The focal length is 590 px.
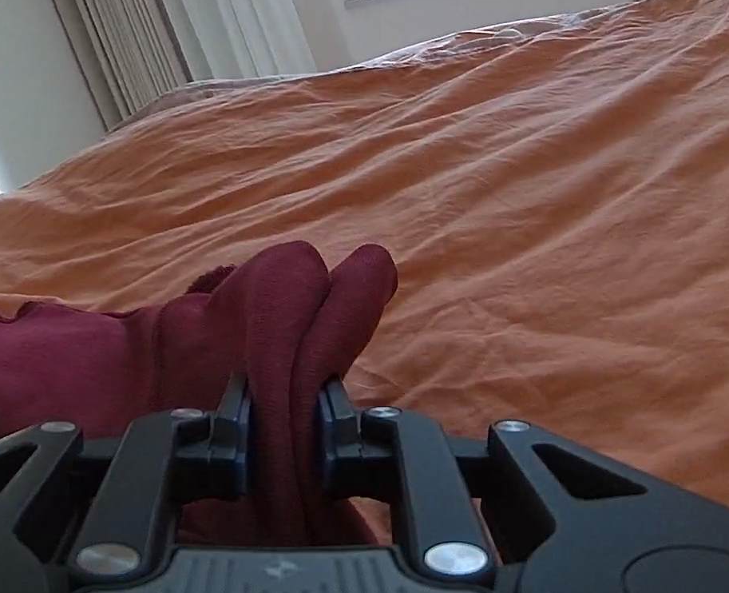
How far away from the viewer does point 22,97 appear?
212.5cm

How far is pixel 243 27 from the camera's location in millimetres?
2404

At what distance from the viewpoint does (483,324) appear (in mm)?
263

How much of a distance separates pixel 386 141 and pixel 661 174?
0.765 ft

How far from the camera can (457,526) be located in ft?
0.223

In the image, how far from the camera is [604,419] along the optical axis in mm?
200

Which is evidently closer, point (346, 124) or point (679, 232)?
point (679, 232)

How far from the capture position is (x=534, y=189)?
1.158 feet

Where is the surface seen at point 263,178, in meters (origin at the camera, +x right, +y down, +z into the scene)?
(-0.085, -0.099, 0.487)

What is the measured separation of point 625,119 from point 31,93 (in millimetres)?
2549

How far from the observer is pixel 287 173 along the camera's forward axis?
478mm

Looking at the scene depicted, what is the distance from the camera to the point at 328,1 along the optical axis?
7.900 ft

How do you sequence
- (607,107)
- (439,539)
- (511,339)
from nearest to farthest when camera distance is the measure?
(439,539), (511,339), (607,107)

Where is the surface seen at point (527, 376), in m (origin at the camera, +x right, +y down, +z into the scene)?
(0.065, 0.032, 0.228)

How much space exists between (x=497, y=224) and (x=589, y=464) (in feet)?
0.856

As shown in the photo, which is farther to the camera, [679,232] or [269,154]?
[269,154]

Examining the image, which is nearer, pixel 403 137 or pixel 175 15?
pixel 403 137

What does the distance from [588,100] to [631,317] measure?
274mm

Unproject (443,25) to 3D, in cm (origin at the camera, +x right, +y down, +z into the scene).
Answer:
(38.1, -119.2, 242.8)

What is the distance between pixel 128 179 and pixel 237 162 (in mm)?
118

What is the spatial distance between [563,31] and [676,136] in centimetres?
31.3

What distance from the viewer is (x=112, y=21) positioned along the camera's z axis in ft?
7.856

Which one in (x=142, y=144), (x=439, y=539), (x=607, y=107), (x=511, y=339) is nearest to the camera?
(x=439, y=539)
